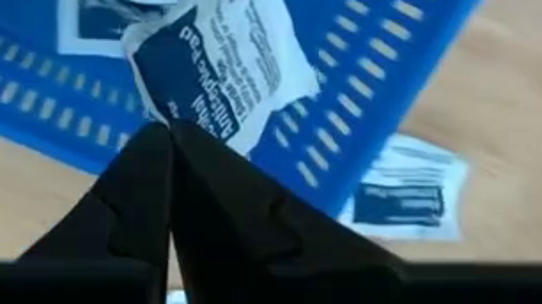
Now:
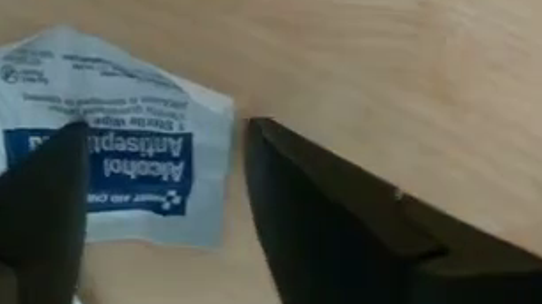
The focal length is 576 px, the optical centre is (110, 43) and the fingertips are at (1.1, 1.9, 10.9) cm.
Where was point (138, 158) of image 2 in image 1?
[420, 200]
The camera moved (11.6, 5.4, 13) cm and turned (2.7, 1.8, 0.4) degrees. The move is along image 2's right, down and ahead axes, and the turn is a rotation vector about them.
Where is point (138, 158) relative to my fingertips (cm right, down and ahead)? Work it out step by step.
In image 1: (420, 200)
Lens distortion: small
With the camera's turn undone = (420, 200) rotated by (-2.7, -1.8, -0.4) degrees = (402, 225)
Shift in x = 402 - 138 = 264 px
Pixels from centre = 402 - 110 = 292 px
Depth = (focal length * move right - pixels from centre * move ahead) / shift = (576 * 11.6 - 292 * 13) / 264 = (6681.6 - 3796) / 264 = 2885.6 / 264 = 10.9 cm
Right of the camera = (x - centre x) * depth / focal length = (138 - 110) * 10.9 / 576 = 0.5 cm
Down from the camera = (y - centre y) * depth / focal length = (158 - 43) * 10.9 / 576 = 2.2 cm
From the fingertips = (right, down, depth) - fingertips = (0.5, 2.2, 10.9) - (1.1, 1.9, 10.9) = (-0.6, 0.3, 0.0) cm
Between the fingers? yes
